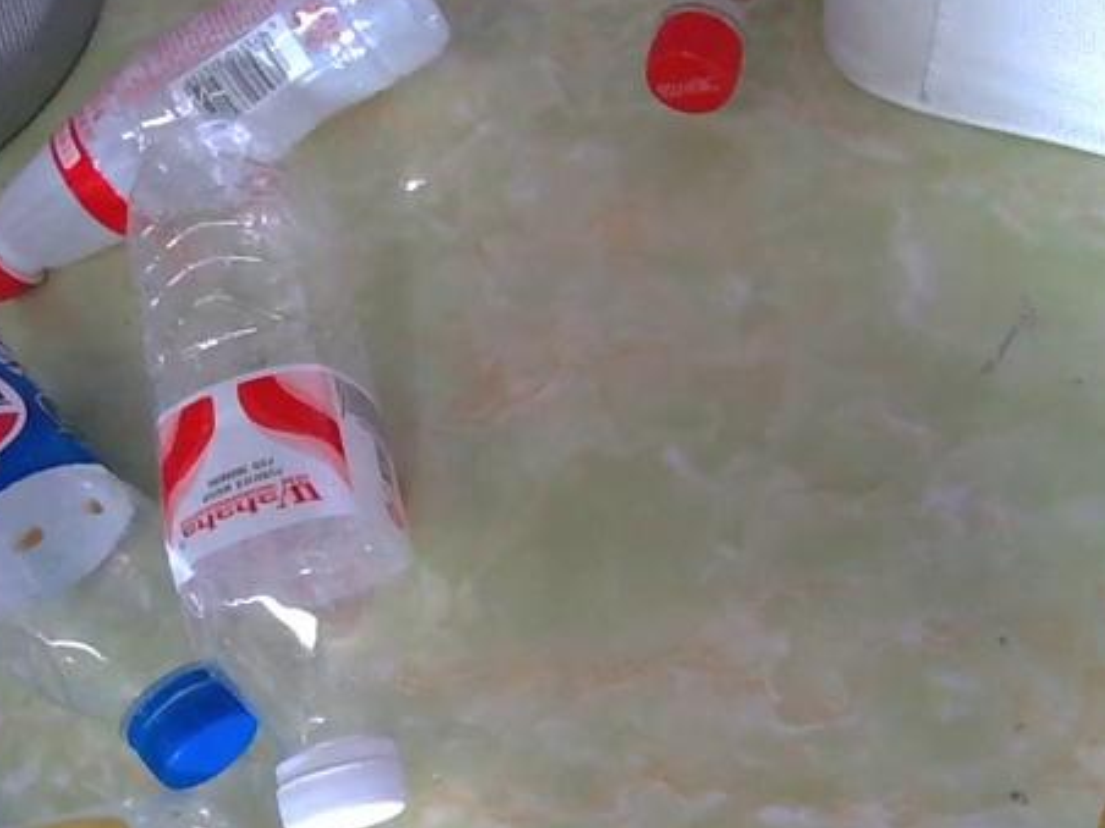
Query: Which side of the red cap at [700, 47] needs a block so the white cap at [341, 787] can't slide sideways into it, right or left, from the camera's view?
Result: Left.
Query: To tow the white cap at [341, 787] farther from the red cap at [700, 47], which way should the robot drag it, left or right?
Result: Left.
